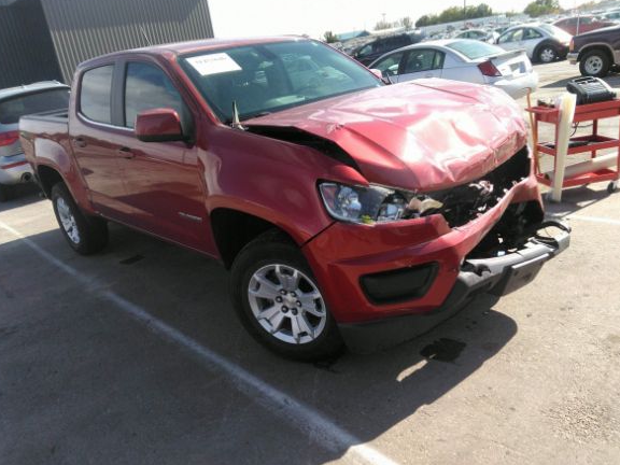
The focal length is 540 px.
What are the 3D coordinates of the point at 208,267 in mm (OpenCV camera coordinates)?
(-970, 334, 5161)

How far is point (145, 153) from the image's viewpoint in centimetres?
404

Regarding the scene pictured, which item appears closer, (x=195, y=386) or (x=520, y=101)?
(x=195, y=386)

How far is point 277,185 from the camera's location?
116 inches

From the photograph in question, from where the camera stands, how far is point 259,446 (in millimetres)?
2731

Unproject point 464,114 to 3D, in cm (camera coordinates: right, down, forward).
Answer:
(94, -72, 329)

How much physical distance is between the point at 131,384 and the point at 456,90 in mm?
2917

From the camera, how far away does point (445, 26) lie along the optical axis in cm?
6881

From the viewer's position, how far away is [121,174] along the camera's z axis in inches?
177

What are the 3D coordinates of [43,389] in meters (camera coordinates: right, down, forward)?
(-1.73, 1.02, 3.52)

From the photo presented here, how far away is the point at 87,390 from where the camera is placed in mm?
3436

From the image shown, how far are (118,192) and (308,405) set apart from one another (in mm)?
2657

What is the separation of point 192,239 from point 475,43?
879 cm

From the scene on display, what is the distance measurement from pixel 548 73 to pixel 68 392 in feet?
58.2

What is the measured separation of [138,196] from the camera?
172 inches

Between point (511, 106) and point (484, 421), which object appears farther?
point (511, 106)

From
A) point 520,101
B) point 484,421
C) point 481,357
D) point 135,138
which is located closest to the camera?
point 484,421

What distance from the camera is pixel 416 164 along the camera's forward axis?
2.76 m

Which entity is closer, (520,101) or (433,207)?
(433,207)

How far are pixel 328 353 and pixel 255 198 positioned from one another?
101 cm

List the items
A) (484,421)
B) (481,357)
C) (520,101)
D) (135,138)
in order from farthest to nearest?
(520,101) → (135,138) → (481,357) → (484,421)

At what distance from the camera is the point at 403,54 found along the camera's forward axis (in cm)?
1110

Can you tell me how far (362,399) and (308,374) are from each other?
1.43 feet
